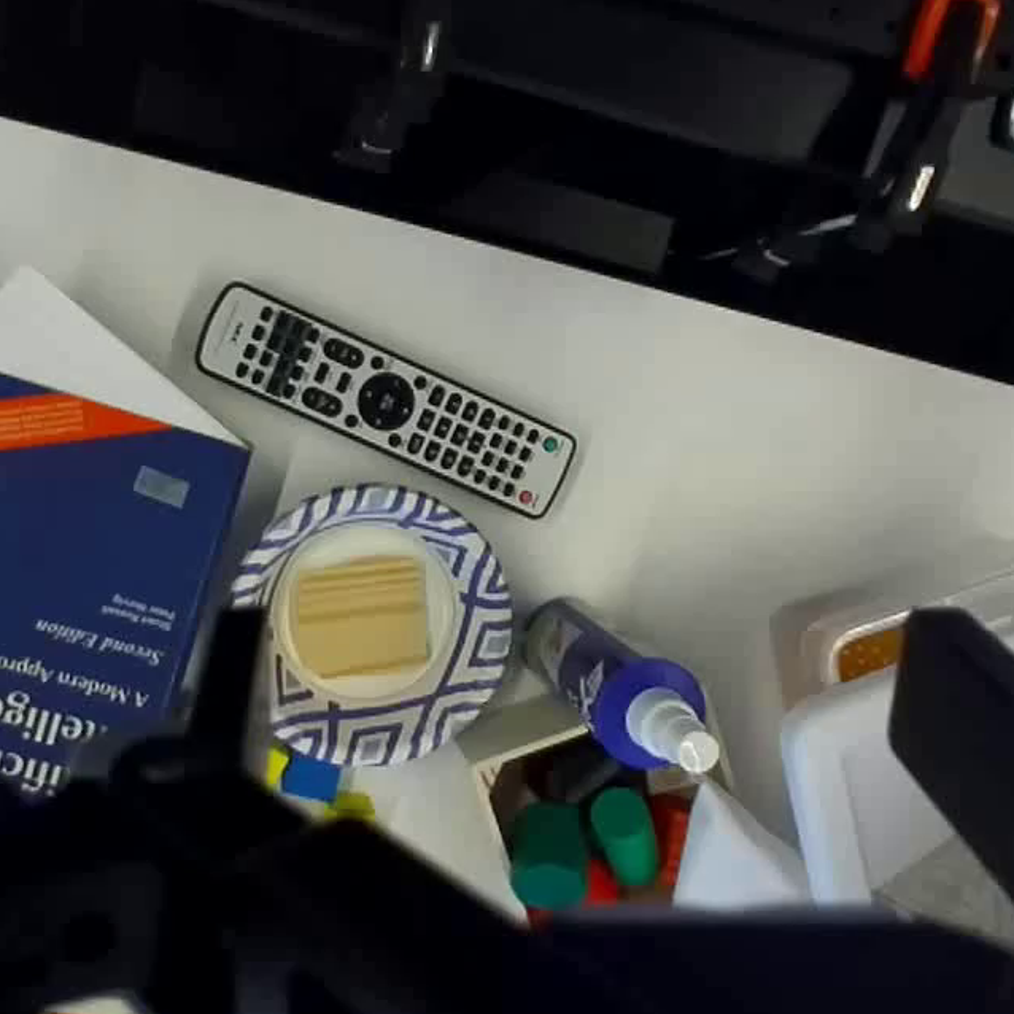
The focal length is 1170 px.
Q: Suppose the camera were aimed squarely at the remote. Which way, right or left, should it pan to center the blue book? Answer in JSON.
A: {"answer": "left"}
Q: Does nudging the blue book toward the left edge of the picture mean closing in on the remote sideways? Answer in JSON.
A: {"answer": "no"}
